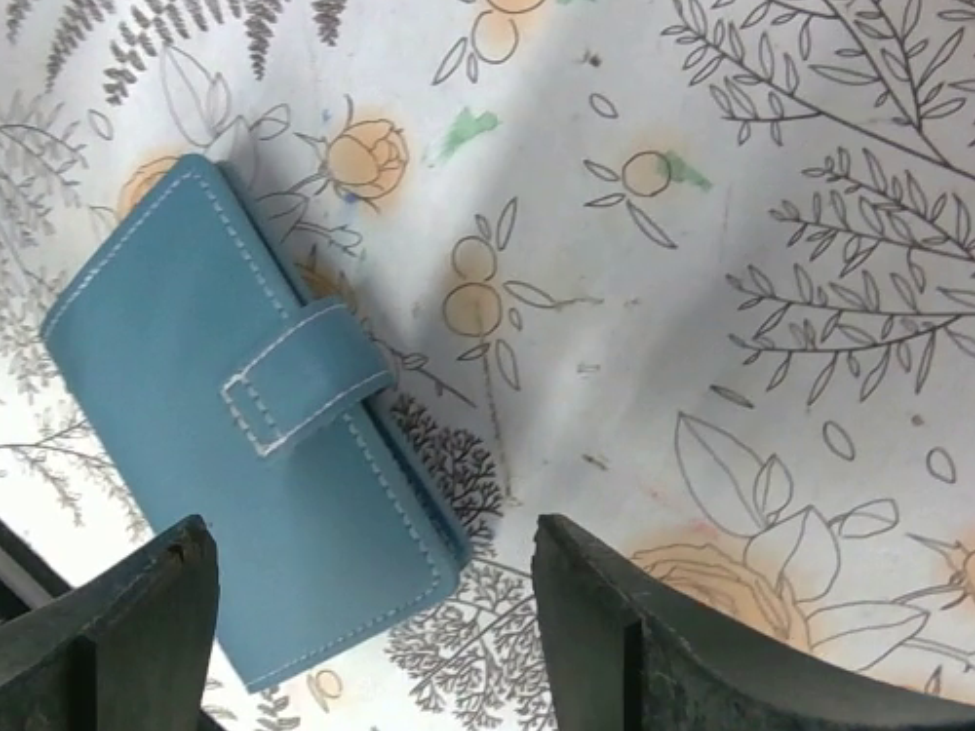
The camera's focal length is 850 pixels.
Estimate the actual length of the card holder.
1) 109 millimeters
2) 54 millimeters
1) 109 millimeters
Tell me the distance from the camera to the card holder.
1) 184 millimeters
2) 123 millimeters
1) 184 millimeters
